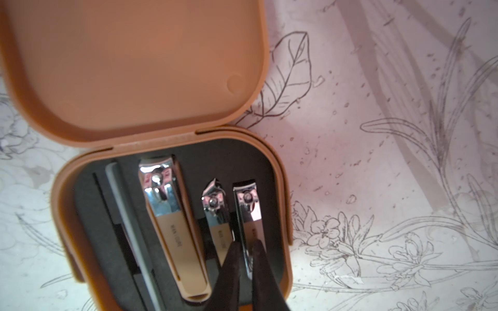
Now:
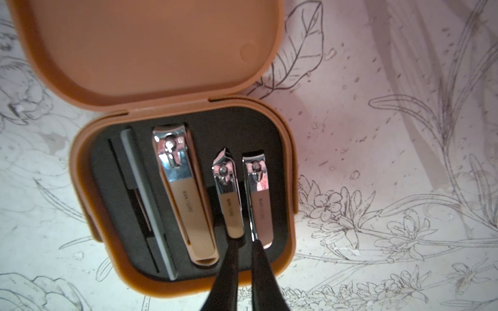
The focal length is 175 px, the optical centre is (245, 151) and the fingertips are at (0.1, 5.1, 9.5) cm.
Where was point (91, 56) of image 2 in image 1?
[77, 90]
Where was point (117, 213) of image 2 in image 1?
[101, 250]
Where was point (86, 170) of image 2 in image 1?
[69, 205]
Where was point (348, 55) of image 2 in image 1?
[337, 81]
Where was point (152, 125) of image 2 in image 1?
[138, 158]
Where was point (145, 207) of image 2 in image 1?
[131, 243]
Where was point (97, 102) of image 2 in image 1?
[81, 138]
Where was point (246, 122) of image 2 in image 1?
[235, 152]
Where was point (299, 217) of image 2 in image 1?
[295, 245]
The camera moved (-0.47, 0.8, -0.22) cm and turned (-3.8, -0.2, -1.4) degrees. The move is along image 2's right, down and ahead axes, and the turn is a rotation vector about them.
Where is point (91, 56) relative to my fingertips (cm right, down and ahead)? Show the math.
In image 1: (77, 90)
Lens distortion: small, but non-square pixels can throw off triangulation
Depth by eye: about 7.9 cm
Right of the camera: about -7.0 cm
Down from the camera: about -4.0 cm
From the fingertips = (right, down, depth) - fingertips = (-7.0, -4.0, 7.9) - (0.1, 5.1, 9.5) = (-7.1, -9.1, -1.6) cm
Between the fingers? no
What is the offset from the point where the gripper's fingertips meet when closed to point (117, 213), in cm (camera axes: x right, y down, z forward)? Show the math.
In image 1: (101, 250)
Lens distortion: small, but non-square pixels can throw off triangulation
Depth by eye: about 9.6 cm
Right of the camera: about -7.0 cm
Down from the camera: about 3.2 cm
From the fingertips = (right, down, depth) - fingertips = (-7.0, 3.2, 9.6) - (0.1, 5.1, 9.5) = (-7.1, -1.9, 0.1) cm
Between the fingers? no
